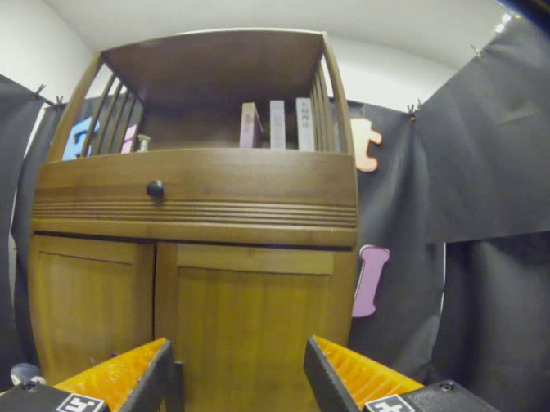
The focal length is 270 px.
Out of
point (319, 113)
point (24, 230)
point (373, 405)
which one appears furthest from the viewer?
point (24, 230)

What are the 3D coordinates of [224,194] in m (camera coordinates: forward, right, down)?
(0.364, -0.070, -0.020)

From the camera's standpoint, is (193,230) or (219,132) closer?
(193,230)

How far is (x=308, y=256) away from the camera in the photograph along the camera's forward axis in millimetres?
340

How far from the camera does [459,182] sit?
2.571 ft

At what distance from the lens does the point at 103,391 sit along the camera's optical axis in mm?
63

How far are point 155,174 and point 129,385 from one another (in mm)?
353

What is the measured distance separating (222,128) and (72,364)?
0.867 m

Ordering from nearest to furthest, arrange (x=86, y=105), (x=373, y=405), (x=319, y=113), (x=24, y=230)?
(x=373, y=405)
(x=319, y=113)
(x=24, y=230)
(x=86, y=105)

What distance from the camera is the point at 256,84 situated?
0.767 metres

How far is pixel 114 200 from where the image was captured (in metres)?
0.356

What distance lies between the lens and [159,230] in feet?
1.123

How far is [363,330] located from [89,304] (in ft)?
3.083

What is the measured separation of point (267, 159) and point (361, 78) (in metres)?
1.316

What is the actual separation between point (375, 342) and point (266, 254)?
0.856 m

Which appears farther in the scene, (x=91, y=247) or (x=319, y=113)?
(x=319, y=113)

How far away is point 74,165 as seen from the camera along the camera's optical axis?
0.372 metres

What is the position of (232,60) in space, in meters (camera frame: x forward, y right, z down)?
(0.660, -0.106, -0.495)

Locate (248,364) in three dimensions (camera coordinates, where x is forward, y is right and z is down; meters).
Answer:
(0.302, -0.031, 0.249)

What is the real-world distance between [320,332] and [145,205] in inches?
12.84

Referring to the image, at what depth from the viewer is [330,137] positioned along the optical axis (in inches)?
21.74

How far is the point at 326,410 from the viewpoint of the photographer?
82 millimetres
